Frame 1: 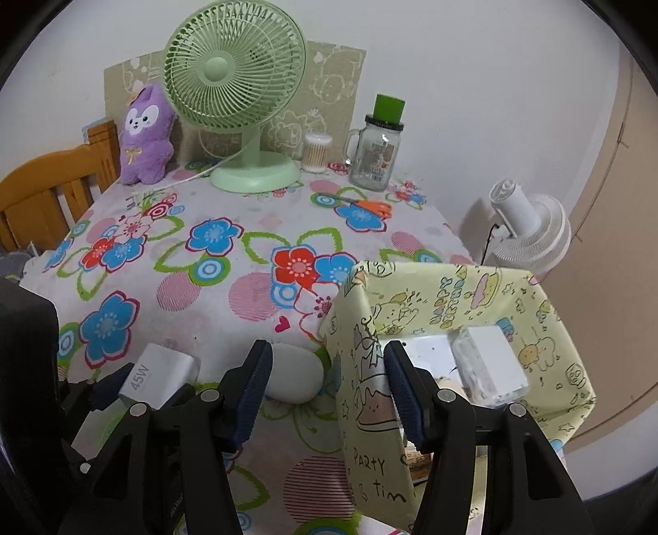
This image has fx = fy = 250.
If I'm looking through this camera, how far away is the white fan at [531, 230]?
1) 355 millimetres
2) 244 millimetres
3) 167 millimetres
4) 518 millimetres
4
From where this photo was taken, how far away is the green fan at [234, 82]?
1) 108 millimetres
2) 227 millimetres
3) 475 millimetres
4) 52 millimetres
2
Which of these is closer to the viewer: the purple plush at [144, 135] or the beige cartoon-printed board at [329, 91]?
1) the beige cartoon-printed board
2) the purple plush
2
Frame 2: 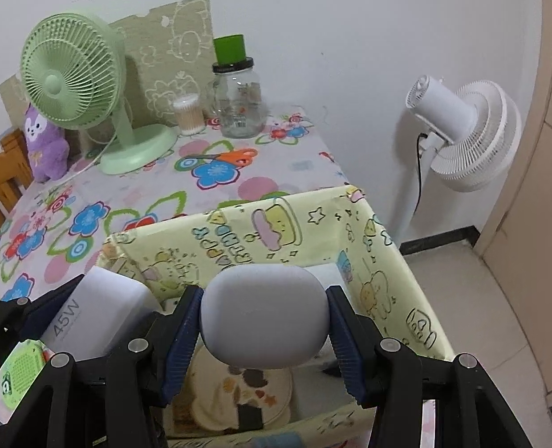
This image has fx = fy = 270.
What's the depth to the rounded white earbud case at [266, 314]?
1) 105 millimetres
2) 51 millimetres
1
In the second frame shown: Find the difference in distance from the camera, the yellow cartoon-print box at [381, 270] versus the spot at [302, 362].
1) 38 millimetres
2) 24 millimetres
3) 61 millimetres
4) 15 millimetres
3
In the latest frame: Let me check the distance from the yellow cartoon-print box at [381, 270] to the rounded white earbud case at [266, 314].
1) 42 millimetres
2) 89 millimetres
2
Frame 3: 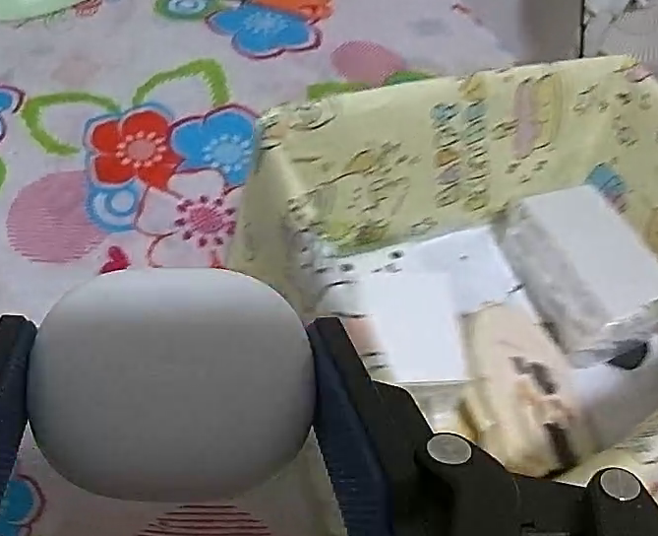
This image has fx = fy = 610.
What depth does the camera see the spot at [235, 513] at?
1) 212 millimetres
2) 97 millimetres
1
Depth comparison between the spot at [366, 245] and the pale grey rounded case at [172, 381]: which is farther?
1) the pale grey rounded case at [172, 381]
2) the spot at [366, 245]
2
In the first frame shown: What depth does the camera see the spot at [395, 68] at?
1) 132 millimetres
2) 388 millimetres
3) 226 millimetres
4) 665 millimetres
2
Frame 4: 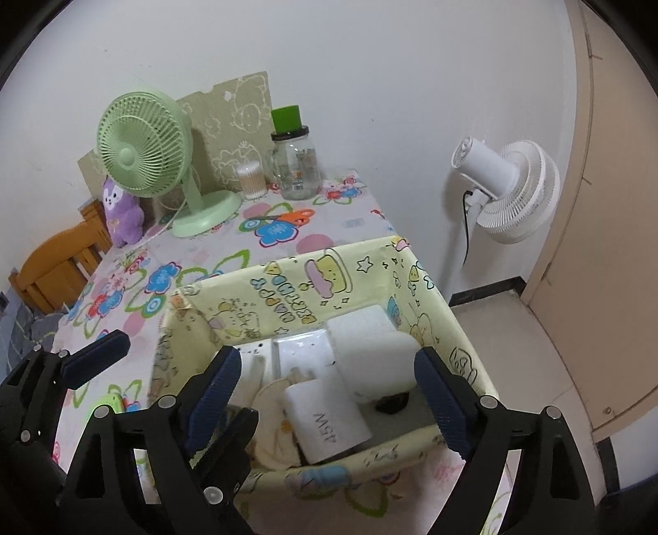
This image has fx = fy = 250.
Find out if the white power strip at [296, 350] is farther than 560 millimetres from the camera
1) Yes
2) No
2
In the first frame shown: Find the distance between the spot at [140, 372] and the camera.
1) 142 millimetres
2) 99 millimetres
1
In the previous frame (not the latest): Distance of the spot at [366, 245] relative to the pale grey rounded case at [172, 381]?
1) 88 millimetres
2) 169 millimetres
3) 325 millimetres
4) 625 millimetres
2
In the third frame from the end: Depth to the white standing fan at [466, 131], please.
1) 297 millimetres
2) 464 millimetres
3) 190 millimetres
2
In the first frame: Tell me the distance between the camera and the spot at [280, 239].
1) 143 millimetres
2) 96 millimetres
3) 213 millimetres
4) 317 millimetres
4
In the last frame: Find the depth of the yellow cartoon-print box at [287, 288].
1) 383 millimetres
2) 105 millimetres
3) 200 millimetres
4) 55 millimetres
3
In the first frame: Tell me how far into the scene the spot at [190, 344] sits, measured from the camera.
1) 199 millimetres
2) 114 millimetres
1
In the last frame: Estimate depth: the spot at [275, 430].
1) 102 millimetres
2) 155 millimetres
2
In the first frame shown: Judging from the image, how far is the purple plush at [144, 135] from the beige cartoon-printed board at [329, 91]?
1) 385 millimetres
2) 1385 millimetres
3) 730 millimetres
1
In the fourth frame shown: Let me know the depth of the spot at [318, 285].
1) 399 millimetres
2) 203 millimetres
2
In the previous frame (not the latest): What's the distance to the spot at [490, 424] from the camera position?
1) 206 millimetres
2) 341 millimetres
1
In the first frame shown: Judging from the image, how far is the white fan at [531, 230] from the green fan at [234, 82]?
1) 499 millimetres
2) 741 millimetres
2
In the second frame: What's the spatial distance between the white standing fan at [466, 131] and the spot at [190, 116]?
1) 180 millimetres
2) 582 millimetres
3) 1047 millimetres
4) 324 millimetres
2
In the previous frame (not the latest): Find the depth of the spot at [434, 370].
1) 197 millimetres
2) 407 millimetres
1
